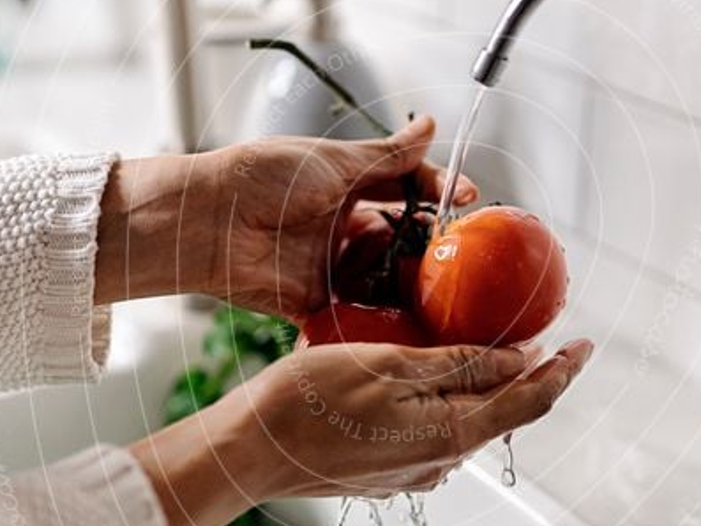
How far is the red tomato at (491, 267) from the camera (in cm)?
43.7
